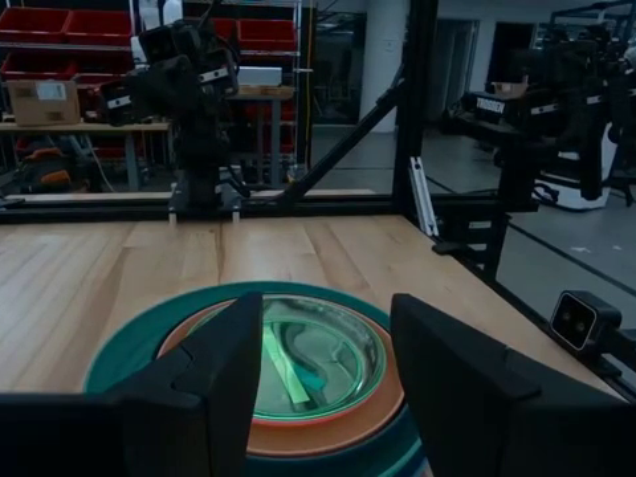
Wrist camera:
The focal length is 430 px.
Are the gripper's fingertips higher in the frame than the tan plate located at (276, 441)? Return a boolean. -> True.
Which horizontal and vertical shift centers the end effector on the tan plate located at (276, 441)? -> I'd say 1 inch left and 6 inches down.
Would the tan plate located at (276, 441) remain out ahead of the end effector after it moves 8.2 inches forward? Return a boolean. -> false
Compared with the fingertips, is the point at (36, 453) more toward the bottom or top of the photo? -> The point at (36, 453) is closer to the bottom edge than the fingertips.
